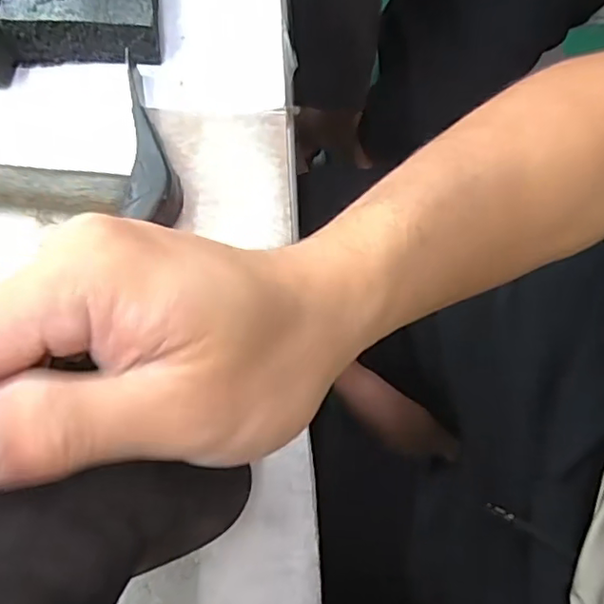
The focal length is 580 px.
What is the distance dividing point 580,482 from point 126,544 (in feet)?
0.983

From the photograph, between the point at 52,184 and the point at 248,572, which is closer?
the point at 248,572

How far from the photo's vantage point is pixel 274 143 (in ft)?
1.129

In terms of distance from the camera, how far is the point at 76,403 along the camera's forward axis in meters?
0.142

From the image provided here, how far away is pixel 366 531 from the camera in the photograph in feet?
1.340

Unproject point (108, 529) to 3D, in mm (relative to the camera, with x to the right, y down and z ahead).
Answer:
(-52, 61, 159)

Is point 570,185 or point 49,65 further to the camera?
point 49,65

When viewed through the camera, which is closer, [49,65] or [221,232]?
[221,232]

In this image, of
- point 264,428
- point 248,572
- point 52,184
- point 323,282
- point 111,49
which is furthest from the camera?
point 111,49

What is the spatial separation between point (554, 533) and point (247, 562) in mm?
195

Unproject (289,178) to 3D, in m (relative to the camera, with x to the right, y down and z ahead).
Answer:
(-0.007, -0.072, 0.339)

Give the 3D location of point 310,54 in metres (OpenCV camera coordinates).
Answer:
(0.009, -0.250, 0.585)

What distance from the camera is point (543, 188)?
10.41 inches

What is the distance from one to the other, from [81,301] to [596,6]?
2.657 ft

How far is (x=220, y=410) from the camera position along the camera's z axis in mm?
157

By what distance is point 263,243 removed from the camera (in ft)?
1.052

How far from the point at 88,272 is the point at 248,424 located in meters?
0.059

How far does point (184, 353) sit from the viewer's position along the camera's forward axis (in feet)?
0.506

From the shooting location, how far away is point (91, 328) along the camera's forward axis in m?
0.152

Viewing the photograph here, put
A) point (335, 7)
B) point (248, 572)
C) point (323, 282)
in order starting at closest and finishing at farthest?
1. point (323, 282)
2. point (248, 572)
3. point (335, 7)

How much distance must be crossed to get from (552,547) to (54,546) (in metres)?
0.300

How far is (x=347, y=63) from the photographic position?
595 mm
